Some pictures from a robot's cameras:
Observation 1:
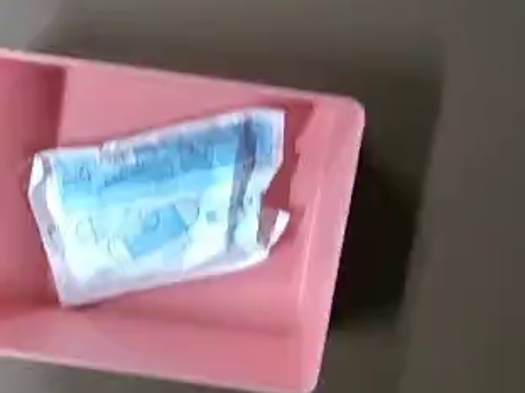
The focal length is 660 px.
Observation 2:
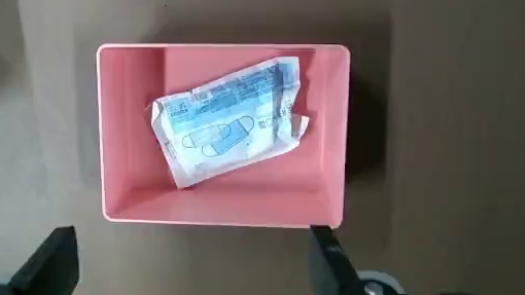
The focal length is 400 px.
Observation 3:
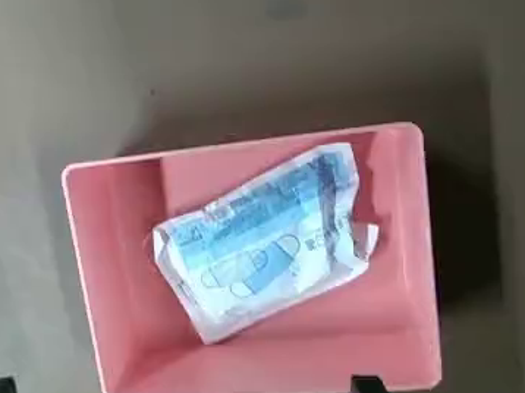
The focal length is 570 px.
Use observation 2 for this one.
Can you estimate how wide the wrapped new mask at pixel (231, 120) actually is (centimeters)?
13.5
